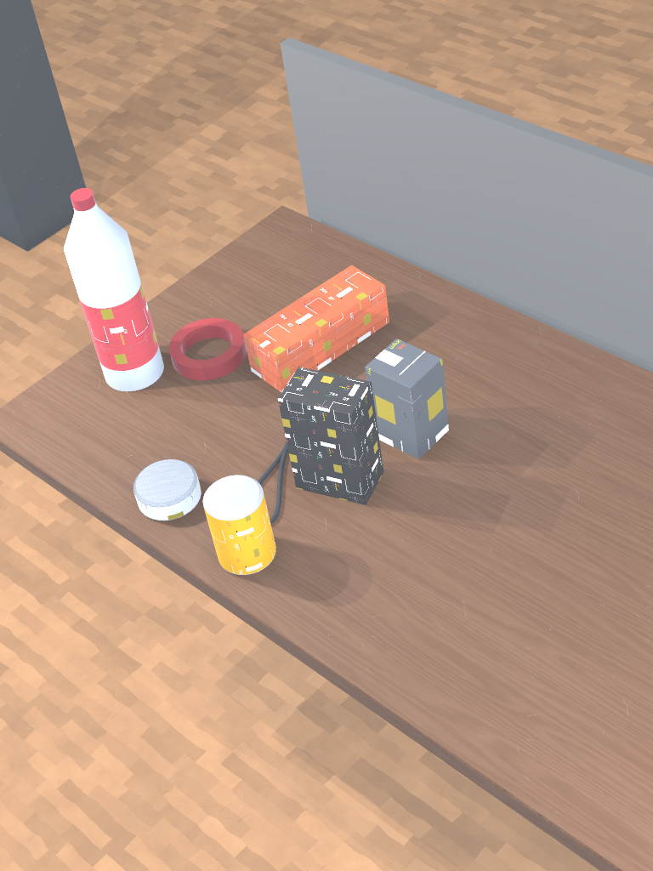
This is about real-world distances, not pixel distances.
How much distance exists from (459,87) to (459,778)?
2.08 meters

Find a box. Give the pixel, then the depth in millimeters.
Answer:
(408,397), 1740 millimeters

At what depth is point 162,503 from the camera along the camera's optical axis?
1.77 meters

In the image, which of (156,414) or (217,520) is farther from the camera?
(156,414)

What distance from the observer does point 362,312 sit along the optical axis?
1.97 metres

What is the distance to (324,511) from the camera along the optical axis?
5.803 ft

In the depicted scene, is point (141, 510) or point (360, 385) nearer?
point (360, 385)

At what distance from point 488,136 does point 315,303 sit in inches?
13.18

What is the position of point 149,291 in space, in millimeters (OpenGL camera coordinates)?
(-410, 333, -3183)

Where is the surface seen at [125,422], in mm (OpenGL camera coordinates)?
(-283, 19, -1938)

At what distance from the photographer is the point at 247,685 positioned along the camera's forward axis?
2356 millimetres

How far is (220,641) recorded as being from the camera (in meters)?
2.43

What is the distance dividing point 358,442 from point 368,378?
4.54 inches

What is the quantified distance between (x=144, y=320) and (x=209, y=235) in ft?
4.67

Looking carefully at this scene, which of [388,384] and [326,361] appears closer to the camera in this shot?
[388,384]

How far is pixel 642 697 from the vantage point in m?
1.51

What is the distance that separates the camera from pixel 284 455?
1.84 metres

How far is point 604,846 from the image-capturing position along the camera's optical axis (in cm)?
139.3
